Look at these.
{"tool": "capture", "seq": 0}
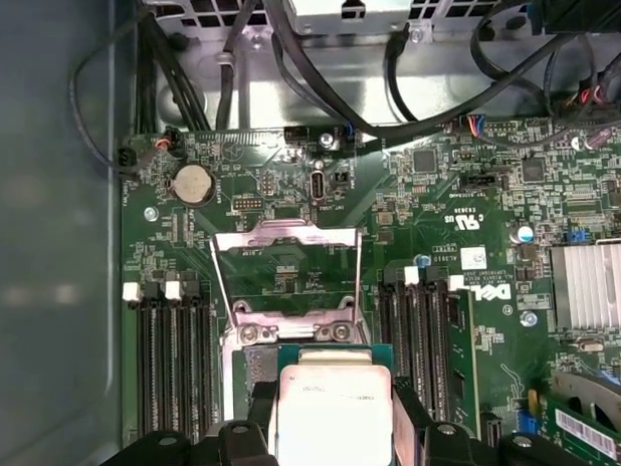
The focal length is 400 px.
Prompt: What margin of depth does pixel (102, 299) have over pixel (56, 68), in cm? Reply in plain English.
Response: I'd say 2.9 centimetres.

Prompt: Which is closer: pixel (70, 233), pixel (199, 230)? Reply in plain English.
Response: Pixel (70, 233) sits closer.

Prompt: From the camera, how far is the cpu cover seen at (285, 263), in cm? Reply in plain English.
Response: Around 20.8 centimetres.

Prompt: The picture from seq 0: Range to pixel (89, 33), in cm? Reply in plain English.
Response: Depth: 19.3 centimetres.

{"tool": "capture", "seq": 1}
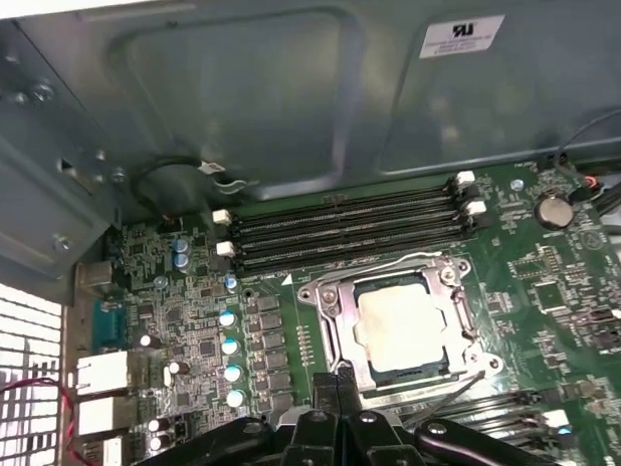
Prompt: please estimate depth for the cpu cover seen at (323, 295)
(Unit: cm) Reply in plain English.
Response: Looks like 22.3 centimetres.

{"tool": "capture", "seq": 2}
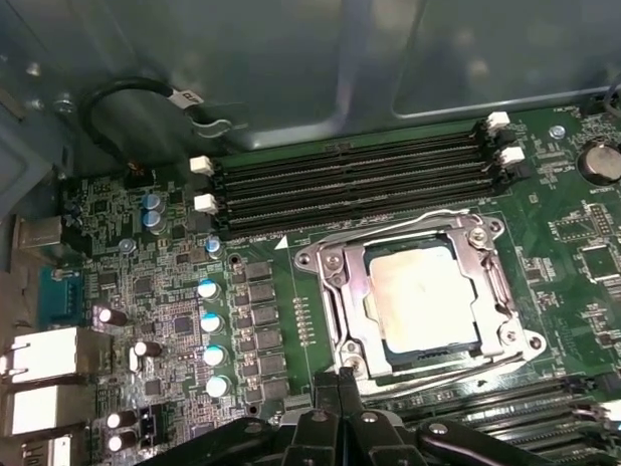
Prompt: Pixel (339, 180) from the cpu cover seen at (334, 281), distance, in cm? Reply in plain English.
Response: It's about 5.1 centimetres.

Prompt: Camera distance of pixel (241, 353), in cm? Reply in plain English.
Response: Roughly 17.3 centimetres.

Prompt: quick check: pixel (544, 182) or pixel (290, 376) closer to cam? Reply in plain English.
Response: Going with pixel (290, 376).

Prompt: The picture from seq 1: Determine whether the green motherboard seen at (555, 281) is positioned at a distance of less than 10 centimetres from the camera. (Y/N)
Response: N

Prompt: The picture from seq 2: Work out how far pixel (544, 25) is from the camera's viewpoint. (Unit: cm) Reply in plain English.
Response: It's 16.3 centimetres away.

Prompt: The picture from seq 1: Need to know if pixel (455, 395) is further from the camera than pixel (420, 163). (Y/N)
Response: N

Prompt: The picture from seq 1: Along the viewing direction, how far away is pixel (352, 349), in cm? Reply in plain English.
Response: The camera is 21.2 centimetres from pixel (352, 349).

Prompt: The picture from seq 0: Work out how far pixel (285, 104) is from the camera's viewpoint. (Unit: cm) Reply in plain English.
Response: I'd estimate 23.1 centimetres.

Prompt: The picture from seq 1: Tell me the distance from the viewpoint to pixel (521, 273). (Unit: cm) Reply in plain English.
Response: Roughly 23.4 centimetres from the viewpoint.

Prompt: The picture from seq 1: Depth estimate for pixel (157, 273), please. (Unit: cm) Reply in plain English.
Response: That's 23.3 centimetres.

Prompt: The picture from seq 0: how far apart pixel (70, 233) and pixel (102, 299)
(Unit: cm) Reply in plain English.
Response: Roughly 4.0 centimetres in a straight line.

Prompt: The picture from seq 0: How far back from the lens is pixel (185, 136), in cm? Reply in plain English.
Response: Maybe 21.5 centimetres.

